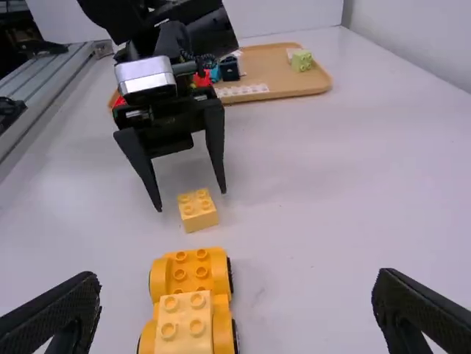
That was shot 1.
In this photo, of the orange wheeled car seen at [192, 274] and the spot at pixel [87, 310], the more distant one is the orange wheeled car seen at [192, 274].
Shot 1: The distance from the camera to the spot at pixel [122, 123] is 26.9 cm.
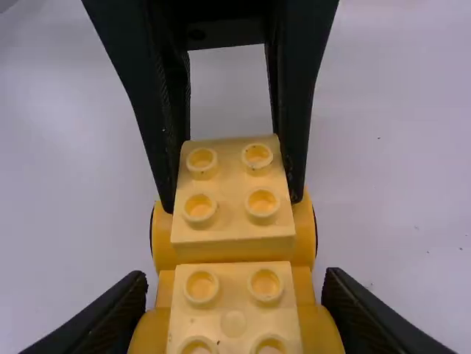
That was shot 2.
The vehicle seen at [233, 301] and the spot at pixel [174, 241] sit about 2.1 cm from each other.
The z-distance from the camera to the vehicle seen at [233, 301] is 6.8 cm.
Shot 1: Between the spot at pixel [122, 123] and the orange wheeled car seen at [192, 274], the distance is 15.4 cm.
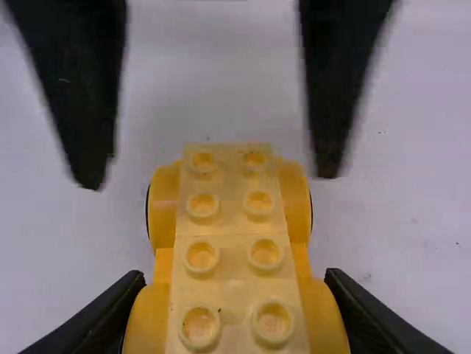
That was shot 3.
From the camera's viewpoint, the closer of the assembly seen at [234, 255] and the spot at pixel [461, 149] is the assembly seen at [234, 255].
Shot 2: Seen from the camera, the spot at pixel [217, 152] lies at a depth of 8.8 cm.
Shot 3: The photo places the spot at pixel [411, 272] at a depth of 11.4 cm.
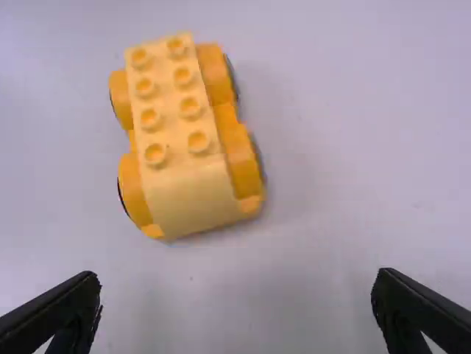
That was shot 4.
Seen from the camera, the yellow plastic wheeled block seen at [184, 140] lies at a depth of 10.3 cm.
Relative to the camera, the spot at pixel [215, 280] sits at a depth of 12.4 cm.
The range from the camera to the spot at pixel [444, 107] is 14.1 cm.
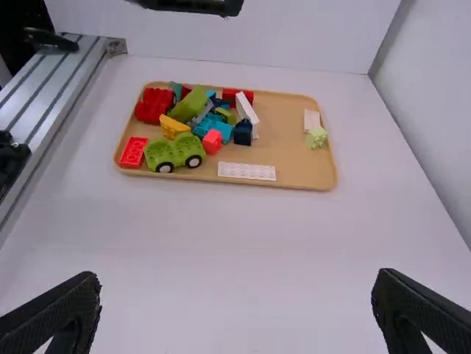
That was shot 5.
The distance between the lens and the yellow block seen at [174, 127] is 50.1 cm.
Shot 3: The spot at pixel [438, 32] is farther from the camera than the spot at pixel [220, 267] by 18.1 cm.
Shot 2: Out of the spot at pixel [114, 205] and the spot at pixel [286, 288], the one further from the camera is the spot at pixel [114, 205].
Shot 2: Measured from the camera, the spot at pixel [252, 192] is 7.7 cm away.
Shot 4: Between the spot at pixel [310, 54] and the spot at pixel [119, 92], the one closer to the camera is the spot at pixel [119, 92].
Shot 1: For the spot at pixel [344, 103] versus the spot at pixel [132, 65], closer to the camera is the spot at pixel [132, 65].
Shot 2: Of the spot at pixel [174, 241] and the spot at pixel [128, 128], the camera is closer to the spot at pixel [174, 241].
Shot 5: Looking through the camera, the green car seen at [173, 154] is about 46.5 cm away.
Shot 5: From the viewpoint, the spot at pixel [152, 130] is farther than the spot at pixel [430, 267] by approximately 12.3 cm.
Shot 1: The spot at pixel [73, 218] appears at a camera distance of 29.8 cm.
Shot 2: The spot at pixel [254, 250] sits 7.5 cm from the camera.
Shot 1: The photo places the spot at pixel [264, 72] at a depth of 55.9 cm.
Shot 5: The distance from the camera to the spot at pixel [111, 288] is 35.0 cm.
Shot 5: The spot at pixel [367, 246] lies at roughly 42.4 cm from the camera.
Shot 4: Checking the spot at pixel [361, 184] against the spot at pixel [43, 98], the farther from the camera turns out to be the spot at pixel [43, 98].
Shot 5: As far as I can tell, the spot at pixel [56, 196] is 42.3 cm from the camera.
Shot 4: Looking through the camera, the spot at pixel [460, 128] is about 13.6 cm away.
